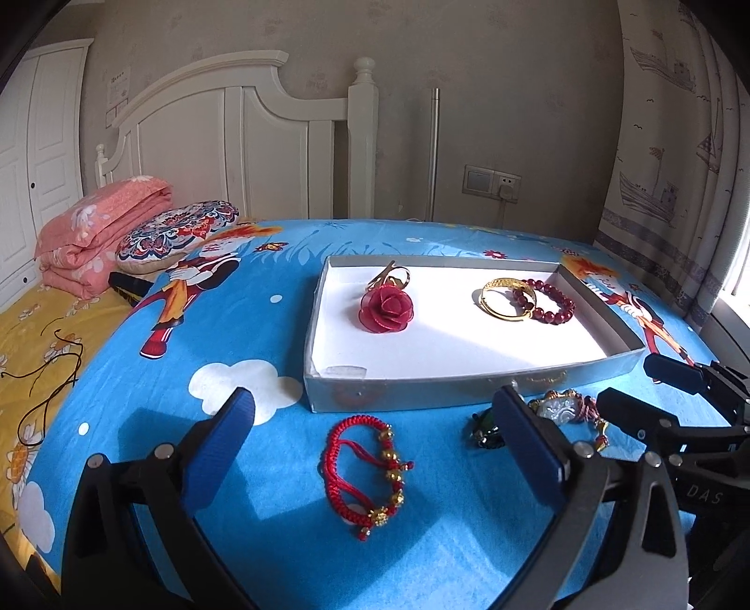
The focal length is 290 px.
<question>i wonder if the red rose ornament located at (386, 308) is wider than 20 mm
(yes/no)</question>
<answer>Yes.</answer>
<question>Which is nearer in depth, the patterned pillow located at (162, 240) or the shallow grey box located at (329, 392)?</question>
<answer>The shallow grey box.</answer>
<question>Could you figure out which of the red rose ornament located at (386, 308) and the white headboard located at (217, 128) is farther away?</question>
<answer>The white headboard.</answer>
